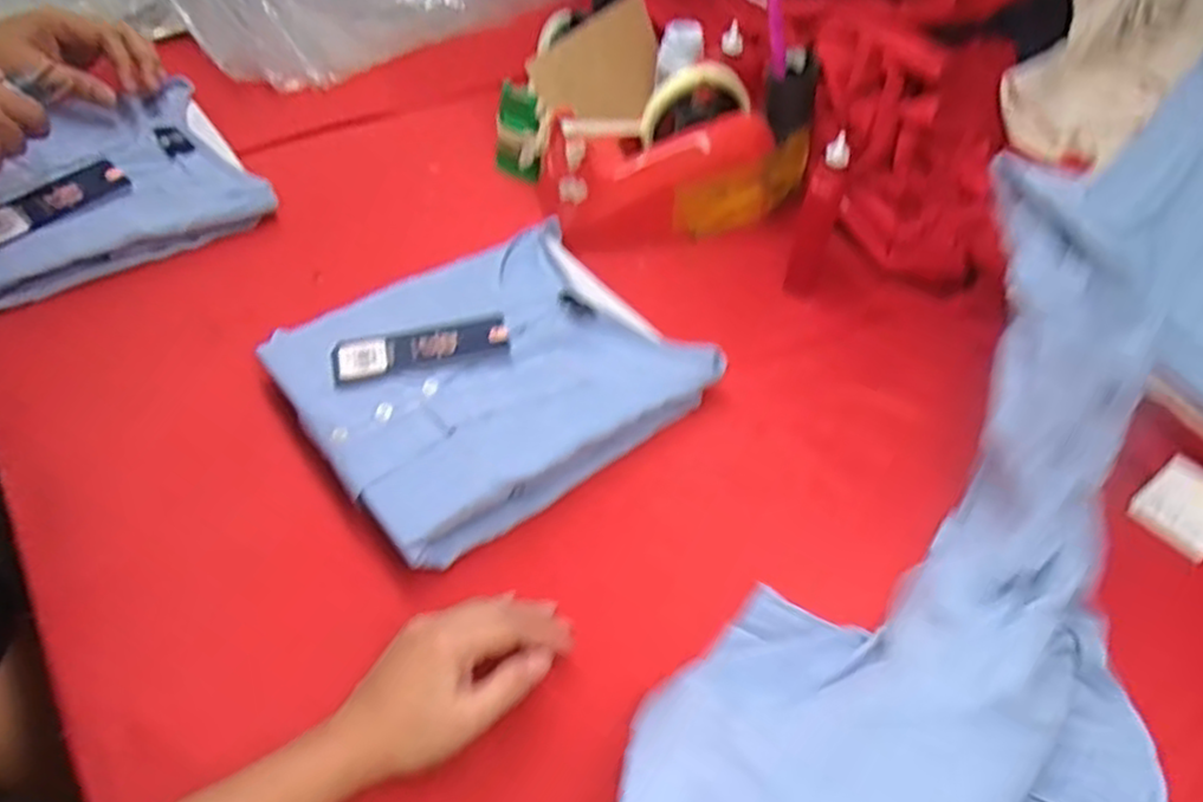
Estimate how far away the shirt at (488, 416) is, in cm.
58.3
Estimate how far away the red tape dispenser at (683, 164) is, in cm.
66.7
